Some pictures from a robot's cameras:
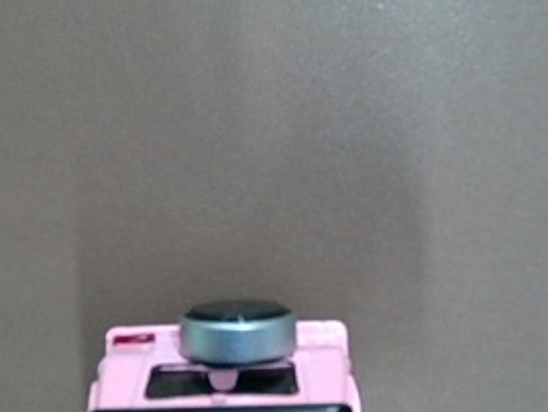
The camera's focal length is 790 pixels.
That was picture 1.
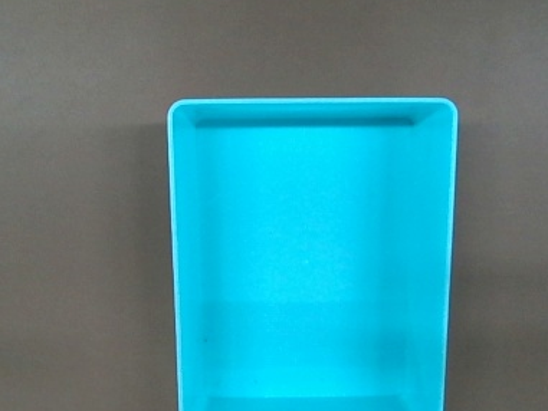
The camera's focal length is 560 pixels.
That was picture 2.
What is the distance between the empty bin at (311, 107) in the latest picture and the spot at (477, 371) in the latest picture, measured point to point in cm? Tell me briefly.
~33.7 cm

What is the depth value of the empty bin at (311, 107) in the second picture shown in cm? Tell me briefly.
50.1 cm from the camera.

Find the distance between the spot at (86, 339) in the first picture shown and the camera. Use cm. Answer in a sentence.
I'd say 16.9 cm.

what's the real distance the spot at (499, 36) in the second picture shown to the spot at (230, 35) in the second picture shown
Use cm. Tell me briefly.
Looks like 26.3 cm.

